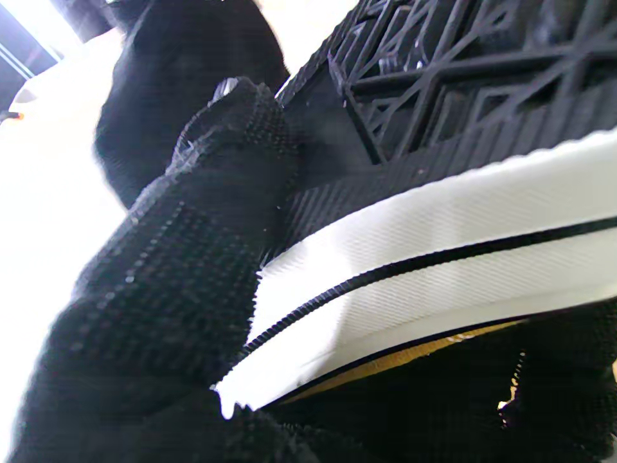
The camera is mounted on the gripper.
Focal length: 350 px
[request] Report the depth value at the spot at pixel (1, 213). Roughly is fine.
[reply] 74 cm
[request] Say which is more distant from the camera: the spot at pixel (327, 412) or the spot at pixel (11, 308).
[reply] the spot at pixel (11, 308)
[request] closer one? the spot at pixel (476, 387) / the spot at pixel (9, 312)
[reply] the spot at pixel (476, 387)
[request] Quick one: depth of the spot at pixel (485, 382)? Roughly is fine.
[reply] 10 cm
[request] What's the distance to the spot at pixel (380, 440) from the camera position? Roughly is fine.
[reply] 9 cm
[request] How much distance lies between the spot at pixel (9, 312) and the spot at pixel (1, 213), point to point? Roughly is fine.
[reply] 25 cm
[request] Length of the straight line joining the spot at pixel (476, 387) and the spot at pixel (11, 308)? Roughly is fine.
[reply] 74 cm
